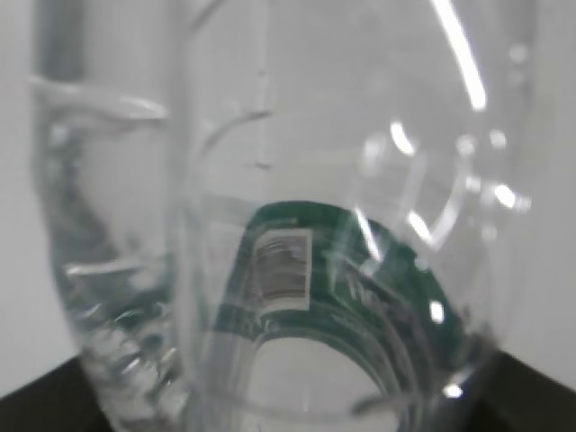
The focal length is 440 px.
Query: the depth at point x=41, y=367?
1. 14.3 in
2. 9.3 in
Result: 1
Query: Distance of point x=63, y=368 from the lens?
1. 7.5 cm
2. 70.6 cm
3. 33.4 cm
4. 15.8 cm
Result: 1
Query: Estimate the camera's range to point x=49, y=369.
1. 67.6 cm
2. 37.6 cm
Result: 2
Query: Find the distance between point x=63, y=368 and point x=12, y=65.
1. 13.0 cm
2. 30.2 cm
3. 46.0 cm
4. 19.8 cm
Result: 2
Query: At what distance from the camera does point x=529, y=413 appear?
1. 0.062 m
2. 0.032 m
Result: 1
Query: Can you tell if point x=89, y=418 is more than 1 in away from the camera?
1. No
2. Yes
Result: 2
